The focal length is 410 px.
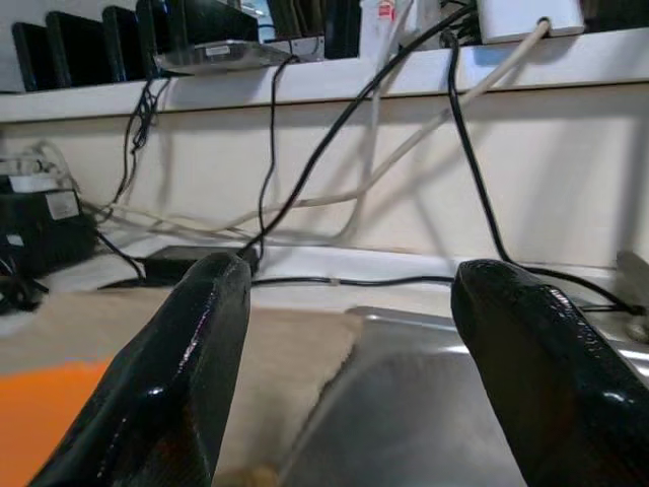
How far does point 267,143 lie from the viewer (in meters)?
0.481

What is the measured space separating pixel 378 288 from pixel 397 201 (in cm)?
9.8

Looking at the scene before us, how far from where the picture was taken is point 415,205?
43.6cm

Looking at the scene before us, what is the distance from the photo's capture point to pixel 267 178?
460 mm

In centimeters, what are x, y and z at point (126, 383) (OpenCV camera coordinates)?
(-2.8, 2.1, 5.7)

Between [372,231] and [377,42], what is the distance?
20.4 cm

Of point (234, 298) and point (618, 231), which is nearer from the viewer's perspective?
point (234, 298)

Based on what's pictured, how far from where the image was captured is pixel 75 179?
2.093 feet

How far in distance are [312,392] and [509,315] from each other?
228 millimetres

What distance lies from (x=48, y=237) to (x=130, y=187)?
0.127 metres

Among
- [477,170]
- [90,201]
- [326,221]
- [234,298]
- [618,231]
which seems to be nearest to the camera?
[234,298]

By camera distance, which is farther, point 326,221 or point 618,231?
point 326,221

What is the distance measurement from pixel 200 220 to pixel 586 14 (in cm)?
47.3

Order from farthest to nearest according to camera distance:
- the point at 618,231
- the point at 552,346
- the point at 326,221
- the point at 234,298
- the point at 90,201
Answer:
the point at 90,201
the point at 326,221
the point at 618,231
the point at 234,298
the point at 552,346

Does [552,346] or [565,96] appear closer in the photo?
[552,346]

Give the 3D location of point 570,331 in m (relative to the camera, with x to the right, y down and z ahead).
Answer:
(0.039, 0.015, 0.064)

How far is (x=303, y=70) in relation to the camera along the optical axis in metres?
0.419

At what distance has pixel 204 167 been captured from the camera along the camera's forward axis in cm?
52.8

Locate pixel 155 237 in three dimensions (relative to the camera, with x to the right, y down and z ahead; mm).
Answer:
(-245, -1, 583)

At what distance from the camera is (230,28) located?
577 millimetres

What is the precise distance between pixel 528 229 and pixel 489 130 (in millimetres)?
106

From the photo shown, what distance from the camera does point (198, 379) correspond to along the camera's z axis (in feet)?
0.201

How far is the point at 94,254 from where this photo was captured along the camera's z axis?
61.7 centimetres
